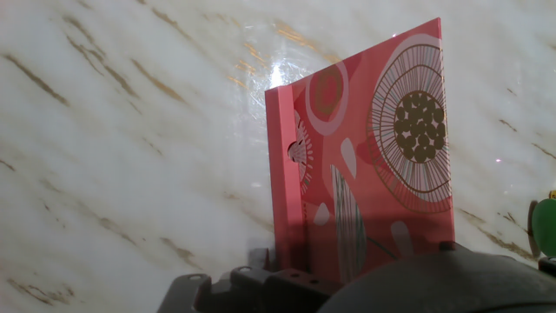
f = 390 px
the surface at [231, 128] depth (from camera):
42.7 centimeters.
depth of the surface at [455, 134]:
42.6 centimeters.
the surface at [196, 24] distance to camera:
42.4 centimeters.
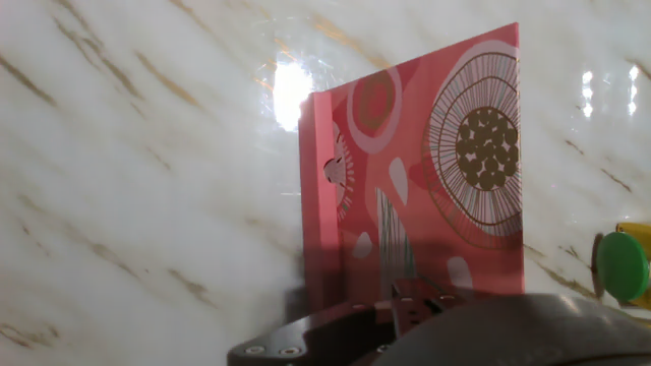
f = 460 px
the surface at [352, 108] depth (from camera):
36.6 centimeters.
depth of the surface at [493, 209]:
24.4 centimeters.
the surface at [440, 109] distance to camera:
27.4 centimeters.
